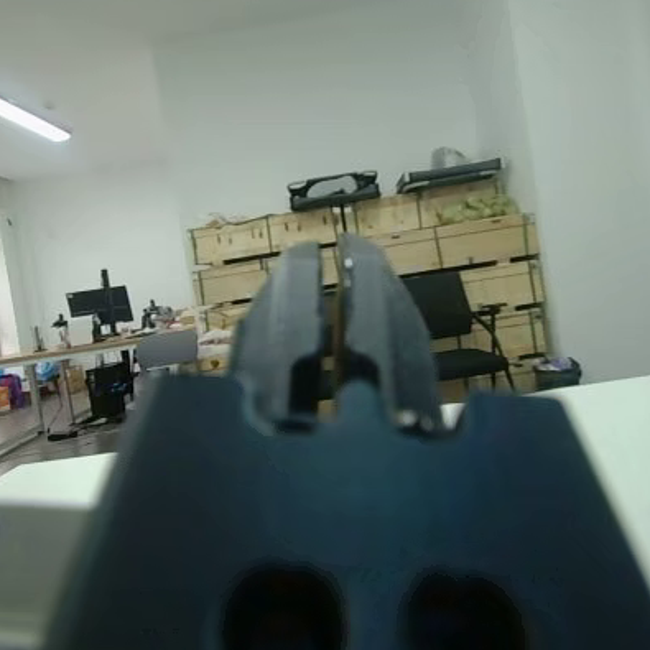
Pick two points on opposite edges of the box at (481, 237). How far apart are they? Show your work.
True span ≈ 28.8 cm
Opposite edges: (479, 221), (485, 262)
Apparent span = sqrt((485 - 479)^2 + (262 - 221)^2) = 41 px
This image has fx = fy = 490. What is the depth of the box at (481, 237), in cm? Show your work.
Depth = focal length * true span / apparent span = 490 * 28.8 / 41 = 344.2 cm
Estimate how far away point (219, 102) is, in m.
3.747
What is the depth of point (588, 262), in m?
2.949
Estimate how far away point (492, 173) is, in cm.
343.9
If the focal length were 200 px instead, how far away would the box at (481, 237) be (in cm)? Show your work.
Depth = focal length * true span / apparent span = 200 * 28.8 / 41 = 140.5 cm
